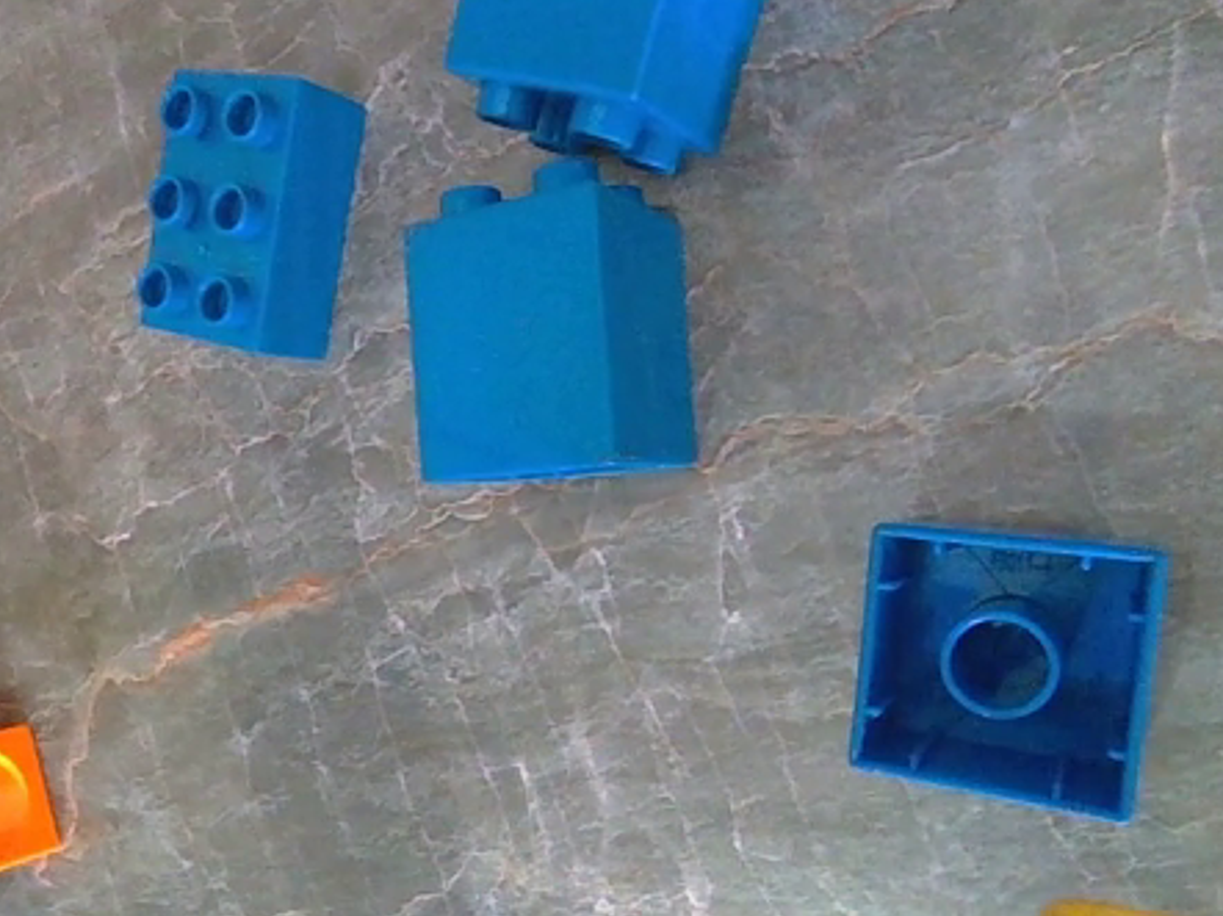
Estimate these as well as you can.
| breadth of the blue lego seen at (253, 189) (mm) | 37 |
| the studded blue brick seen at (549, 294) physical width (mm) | 42 |
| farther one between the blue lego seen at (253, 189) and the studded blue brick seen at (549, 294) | blue lego |
